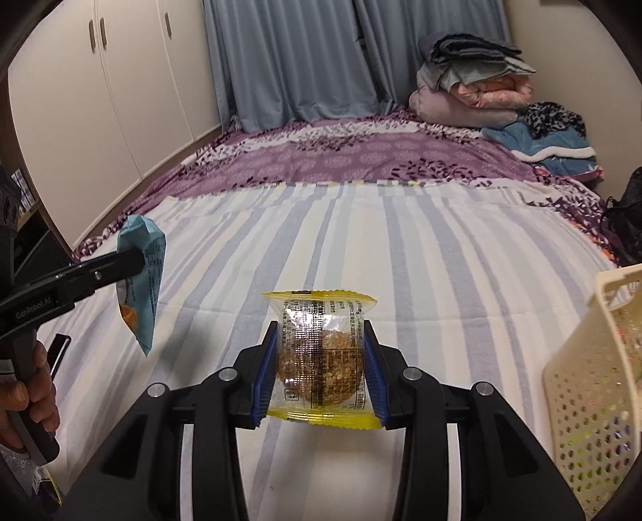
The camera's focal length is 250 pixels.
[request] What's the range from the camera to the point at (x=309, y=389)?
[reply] About 3.9 inches
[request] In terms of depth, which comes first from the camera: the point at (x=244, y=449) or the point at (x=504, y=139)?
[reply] The point at (x=244, y=449)
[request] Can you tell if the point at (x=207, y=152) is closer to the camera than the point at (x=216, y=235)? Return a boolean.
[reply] False
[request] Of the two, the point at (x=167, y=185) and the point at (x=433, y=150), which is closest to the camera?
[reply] The point at (x=433, y=150)
